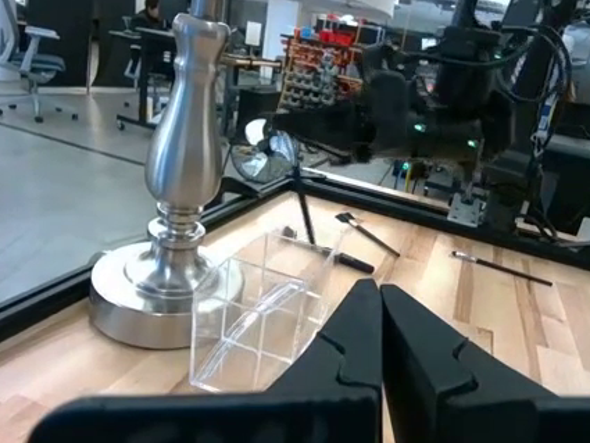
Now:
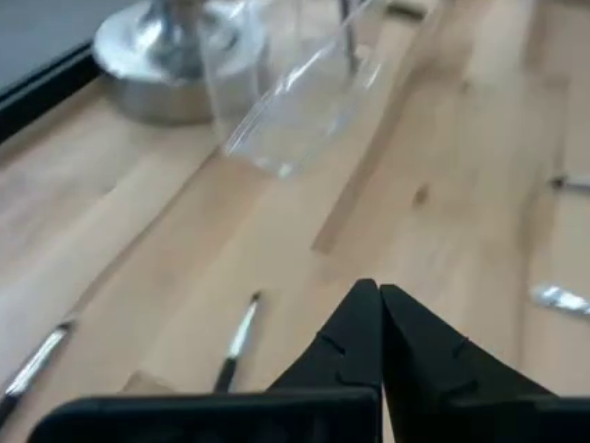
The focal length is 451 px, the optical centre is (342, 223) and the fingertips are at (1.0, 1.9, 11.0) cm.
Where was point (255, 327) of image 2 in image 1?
out of view
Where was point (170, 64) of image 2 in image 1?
[155, 297]
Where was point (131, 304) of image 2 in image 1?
out of view
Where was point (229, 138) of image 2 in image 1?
[197, 368]
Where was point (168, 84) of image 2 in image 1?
[149, 313]
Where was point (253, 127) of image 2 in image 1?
[218, 359]
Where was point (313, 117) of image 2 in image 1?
[273, 351]
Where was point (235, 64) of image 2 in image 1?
[213, 302]
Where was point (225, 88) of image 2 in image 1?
[201, 322]
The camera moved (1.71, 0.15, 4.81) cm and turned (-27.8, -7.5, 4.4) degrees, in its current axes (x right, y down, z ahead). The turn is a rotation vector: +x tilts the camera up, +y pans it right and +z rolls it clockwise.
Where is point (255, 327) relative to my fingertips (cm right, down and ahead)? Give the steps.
Match in image 1: out of view, so can't triangulate
Estimated depth ≈ 22.1 cm
Right of the camera = (x - centre x) × depth / focal length = (255 - 342) × 22.1 / 451 = -4.3 cm
Down from the camera = (y - centre y) × depth / focal length = (327 - 223) × 22.1 / 451 = 5.1 cm
From the fingertips = (right, down, depth) - fingertips = (-4.3, 5.1, 22.1) - (1.0, 1.9, 11.0) = (-5.3, 3.2, 11.1) cm
Would the fingertips close on that exact spot? no
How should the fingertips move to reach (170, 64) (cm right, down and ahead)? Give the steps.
Match in image 1: (155, 297)
Lens distortion: small
With the camera's turn undone = (155, 297) rotated by (27.8, 7.5, -4.4) degrees = (215, 86)
Disparity in x = 215 - 170 = 45 px
Pixels from centre = 215 - 342 = -127 px
Depth = (focal length × move right - pixels from centre × move ahead) / disparity = (451 × 1.71 - (-127) × 4.81) / 45 = (771.21 - (-610.87)) / 45 = 1382.08 / 45 = 30.7 cm
Right of the camera = (x - centre x) × depth / focal length = (170 - 342) × 30.7 / 451 = -11.7 cm
Down from the camera = (y - centre y) × depth / focal length = (64 - 223) × 30.7 / 451 = -10.8 cm
From the fingertips = (right, down, depth) - fingertips = (-11.7, -10.8, 30.7) - (1.0, 1.9, 11.0) = (-12.7, -12.7, 19.7) cm
Would the fingertips close on that exact spot? no
